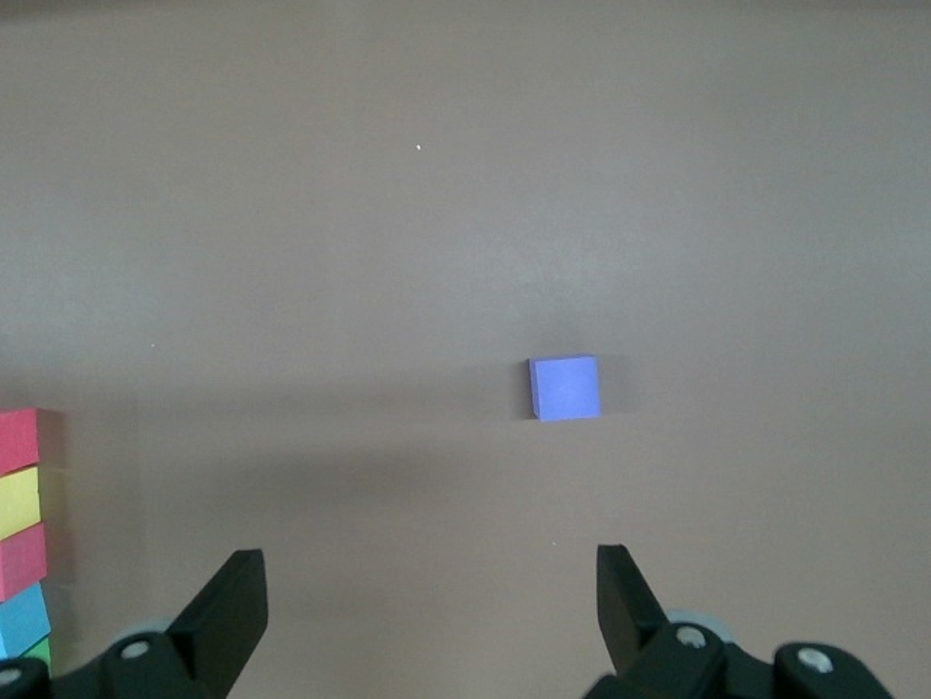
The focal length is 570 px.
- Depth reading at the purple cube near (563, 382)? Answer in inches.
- Looks like 21.7 inches.
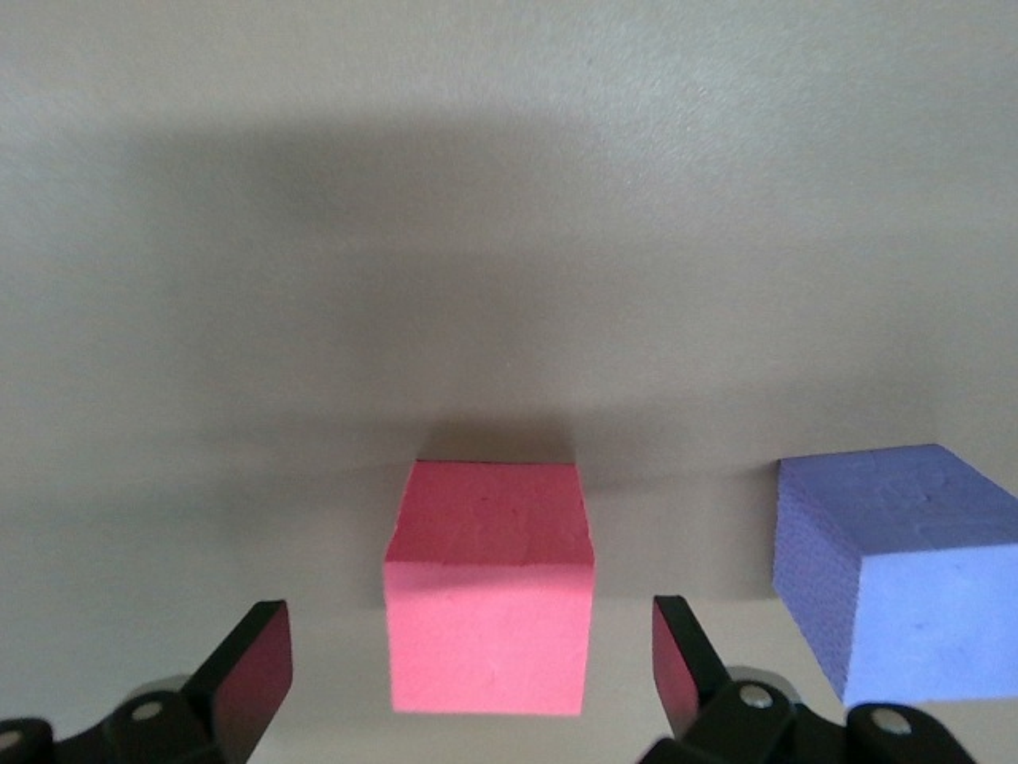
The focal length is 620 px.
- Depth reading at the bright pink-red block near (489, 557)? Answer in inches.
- Looks like 7.1 inches.
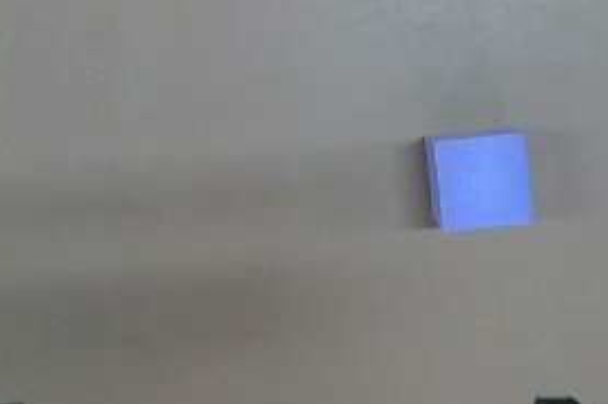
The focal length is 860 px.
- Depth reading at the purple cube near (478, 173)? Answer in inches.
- Looks like 21.9 inches.
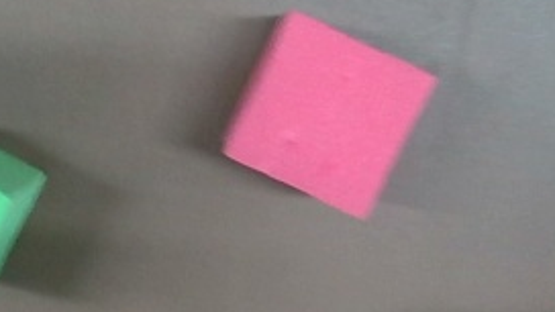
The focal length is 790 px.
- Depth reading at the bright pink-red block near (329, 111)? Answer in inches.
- Looks like 11.6 inches.
